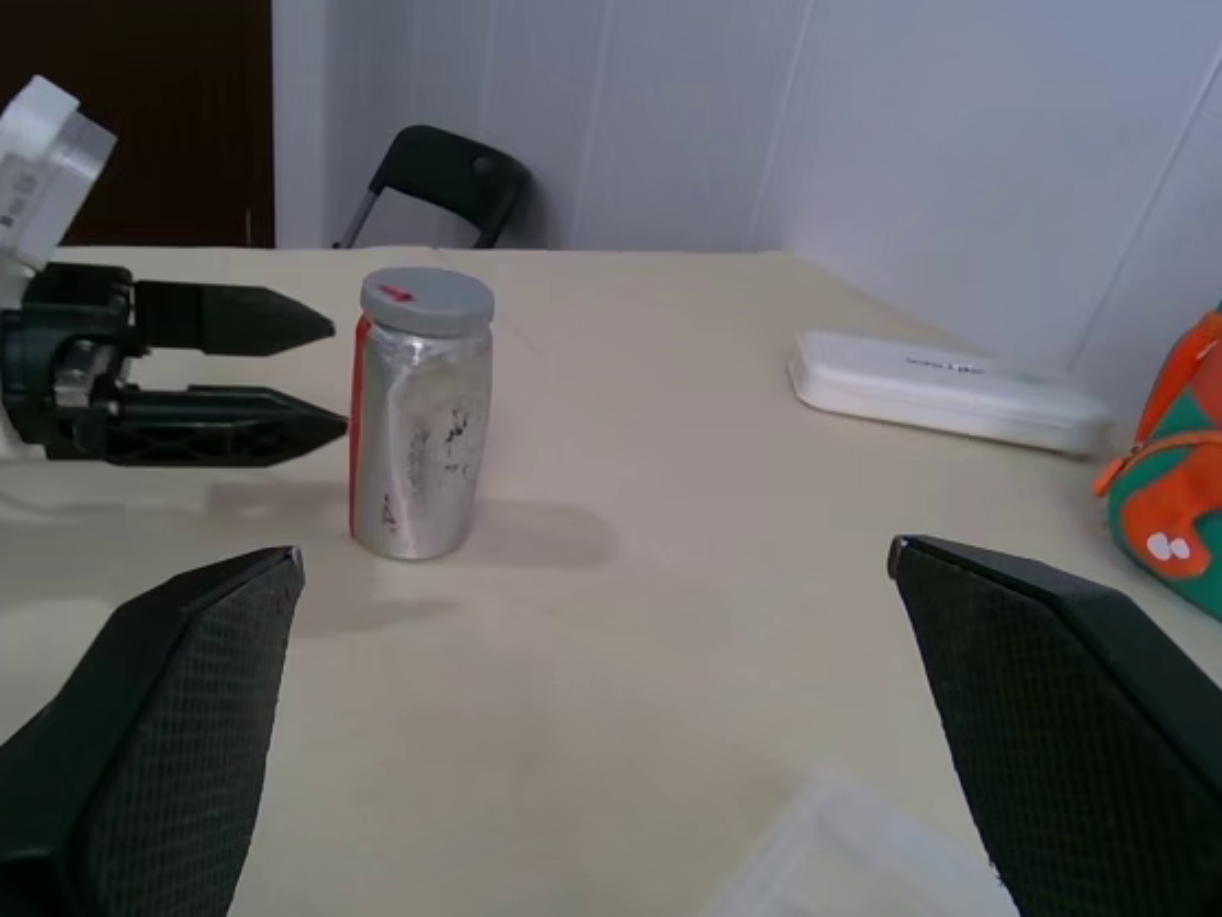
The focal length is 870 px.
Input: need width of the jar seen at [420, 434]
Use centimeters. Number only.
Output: 4.9
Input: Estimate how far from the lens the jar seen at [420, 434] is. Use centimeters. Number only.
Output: 31.2
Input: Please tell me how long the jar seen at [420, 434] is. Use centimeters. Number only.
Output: 11.2
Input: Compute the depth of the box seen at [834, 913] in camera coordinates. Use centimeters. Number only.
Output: 23.3
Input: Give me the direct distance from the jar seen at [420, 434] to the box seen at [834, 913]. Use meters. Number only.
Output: 0.199
